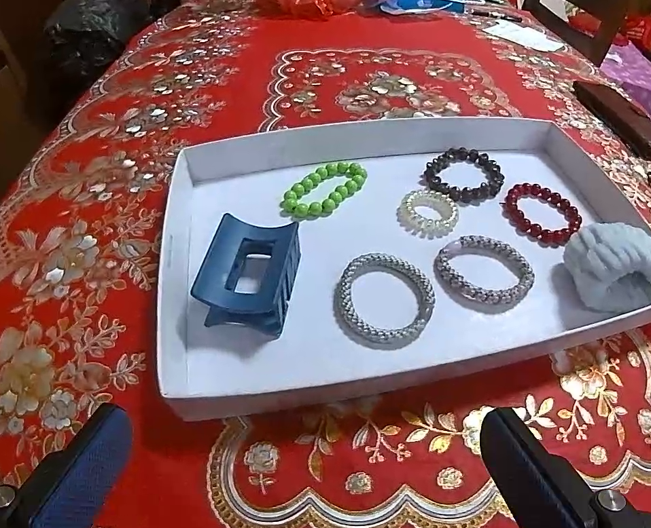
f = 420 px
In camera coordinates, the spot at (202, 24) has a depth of 673 mm.
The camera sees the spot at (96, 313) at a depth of 243 mm.
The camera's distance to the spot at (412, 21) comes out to 652 mm.
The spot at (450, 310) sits 240 mm from the camera.
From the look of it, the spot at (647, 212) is 314 mm from the camera.
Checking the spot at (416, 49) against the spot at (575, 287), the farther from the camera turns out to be the spot at (416, 49).
